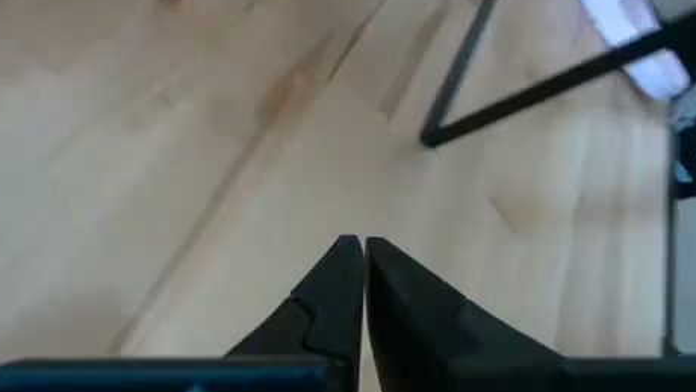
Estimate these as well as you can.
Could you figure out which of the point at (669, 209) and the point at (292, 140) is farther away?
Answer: The point at (669, 209)
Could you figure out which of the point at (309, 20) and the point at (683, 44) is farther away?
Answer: The point at (309, 20)
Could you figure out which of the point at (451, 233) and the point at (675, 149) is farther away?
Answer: The point at (675, 149)
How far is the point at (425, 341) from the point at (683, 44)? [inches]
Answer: Approximately 7.5in
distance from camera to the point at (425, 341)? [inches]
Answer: Approximately 2.5in
